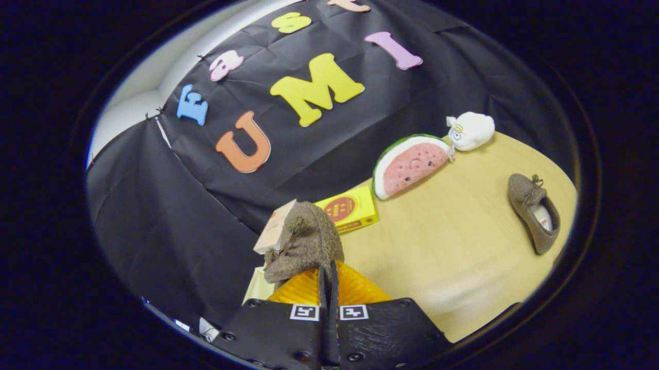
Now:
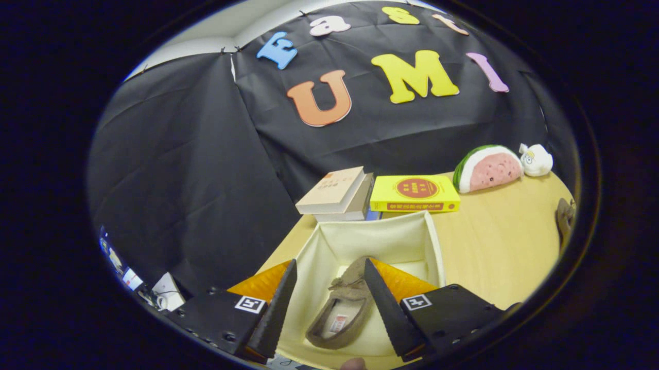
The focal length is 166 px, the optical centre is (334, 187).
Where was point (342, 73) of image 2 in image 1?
[251, 113]
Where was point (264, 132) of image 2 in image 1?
[213, 189]
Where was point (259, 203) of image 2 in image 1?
[238, 248]
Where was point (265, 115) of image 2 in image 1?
[207, 174]
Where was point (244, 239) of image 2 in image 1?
[241, 280]
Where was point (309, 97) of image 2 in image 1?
[234, 147]
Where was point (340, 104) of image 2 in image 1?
[260, 145]
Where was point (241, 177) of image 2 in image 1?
[213, 231]
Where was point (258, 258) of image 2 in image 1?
hidden
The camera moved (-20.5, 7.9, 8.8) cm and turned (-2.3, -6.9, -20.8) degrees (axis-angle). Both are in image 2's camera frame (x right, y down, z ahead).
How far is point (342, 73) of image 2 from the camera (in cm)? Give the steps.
Match in image 1: (251, 113)
Lens distortion: too large to triangulate
Depth ≈ 62.8 cm
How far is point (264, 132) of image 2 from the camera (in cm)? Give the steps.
Match in image 1: (213, 189)
Lens distortion: too large to triangulate
Depth ≈ 85.0 cm
